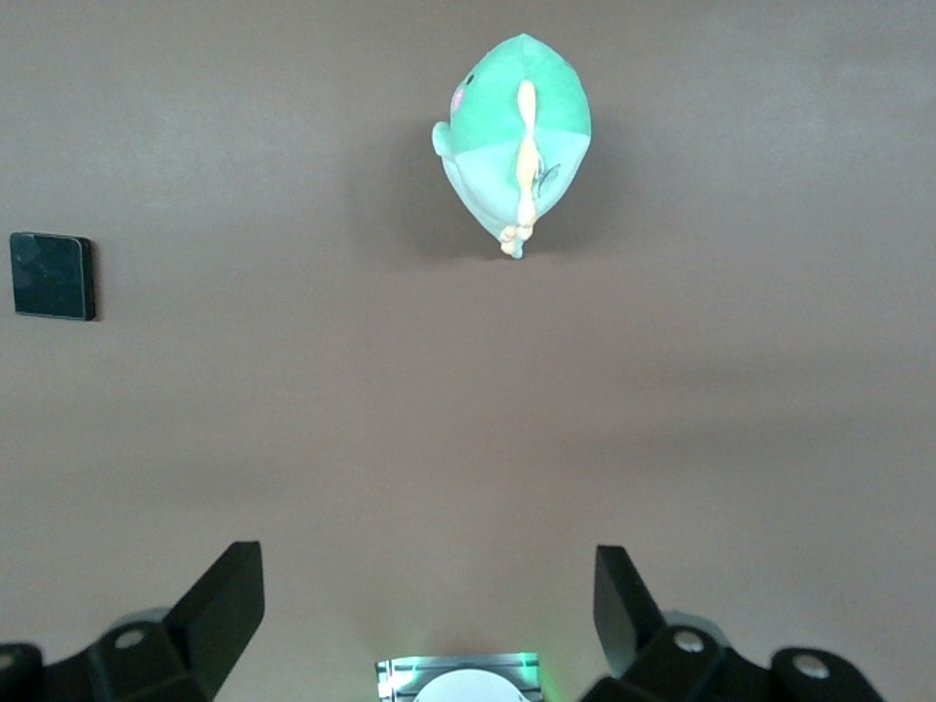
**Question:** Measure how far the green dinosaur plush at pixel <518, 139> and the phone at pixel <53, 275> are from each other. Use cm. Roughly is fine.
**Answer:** 50 cm

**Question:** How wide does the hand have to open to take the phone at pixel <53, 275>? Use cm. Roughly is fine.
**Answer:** 8 cm

